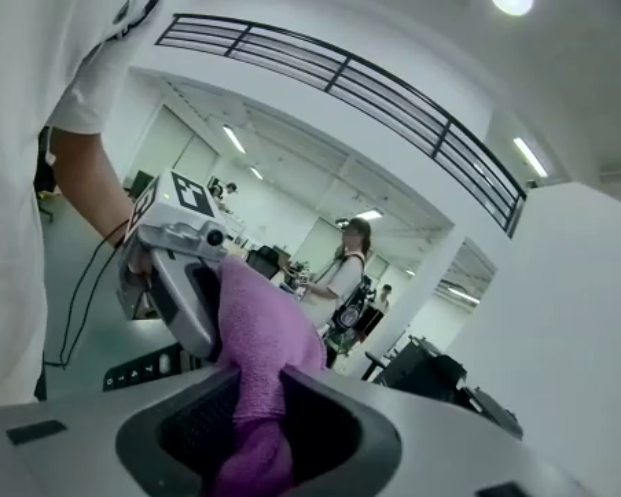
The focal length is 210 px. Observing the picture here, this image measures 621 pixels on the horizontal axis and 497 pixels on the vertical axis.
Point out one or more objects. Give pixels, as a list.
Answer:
- cloth (265, 320)

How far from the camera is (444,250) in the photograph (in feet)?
7.509

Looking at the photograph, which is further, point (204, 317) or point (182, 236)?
point (182, 236)

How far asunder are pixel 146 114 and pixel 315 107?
3312 mm

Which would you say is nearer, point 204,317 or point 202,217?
point 204,317

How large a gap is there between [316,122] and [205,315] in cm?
249.9

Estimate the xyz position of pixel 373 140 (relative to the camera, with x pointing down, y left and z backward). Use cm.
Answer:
(-117.5, -71.5, -218.4)

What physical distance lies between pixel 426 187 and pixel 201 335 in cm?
264.4

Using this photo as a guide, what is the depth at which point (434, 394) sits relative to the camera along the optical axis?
132.1 centimetres

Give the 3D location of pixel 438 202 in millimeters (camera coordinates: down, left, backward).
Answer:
(-524, -1466, -2254)

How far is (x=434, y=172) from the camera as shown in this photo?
2.228 meters

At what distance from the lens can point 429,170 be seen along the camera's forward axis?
2225 mm

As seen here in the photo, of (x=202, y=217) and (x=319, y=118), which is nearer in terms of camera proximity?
(x=202, y=217)

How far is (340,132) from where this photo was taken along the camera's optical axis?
216.9cm

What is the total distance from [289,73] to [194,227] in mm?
3043

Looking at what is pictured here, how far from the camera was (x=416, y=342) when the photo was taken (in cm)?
191.2

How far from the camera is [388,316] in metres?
2.420

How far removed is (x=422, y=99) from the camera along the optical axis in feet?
7.656
